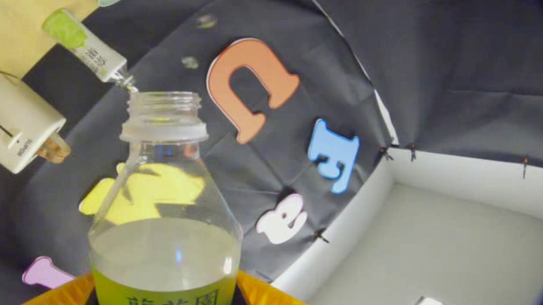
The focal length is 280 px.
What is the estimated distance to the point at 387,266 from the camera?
5.233ft

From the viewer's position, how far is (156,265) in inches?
3.08

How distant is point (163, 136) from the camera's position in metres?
0.091

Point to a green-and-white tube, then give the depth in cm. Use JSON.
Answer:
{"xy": [86, 44], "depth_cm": 35.7}

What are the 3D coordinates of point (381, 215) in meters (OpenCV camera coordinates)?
(0.839, 0.489, 1.888)

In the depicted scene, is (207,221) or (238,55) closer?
(207,221)

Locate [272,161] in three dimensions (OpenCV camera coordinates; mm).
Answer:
(4, 36, 1041)

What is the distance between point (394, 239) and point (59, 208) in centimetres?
191.4

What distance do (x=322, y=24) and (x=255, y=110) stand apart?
0.468 metres

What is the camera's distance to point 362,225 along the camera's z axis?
5.921 feet

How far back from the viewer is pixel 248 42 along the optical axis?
80.9 cm

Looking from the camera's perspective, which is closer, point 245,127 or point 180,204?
point 180,204

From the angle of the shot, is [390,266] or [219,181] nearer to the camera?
[219,181]

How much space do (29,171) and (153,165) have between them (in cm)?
73.9

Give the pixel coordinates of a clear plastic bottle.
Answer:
[163, 249]

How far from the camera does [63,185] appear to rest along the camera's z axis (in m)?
0.614

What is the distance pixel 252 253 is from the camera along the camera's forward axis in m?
1.161

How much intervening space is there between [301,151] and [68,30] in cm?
92.0

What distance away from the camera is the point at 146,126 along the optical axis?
9.0cm
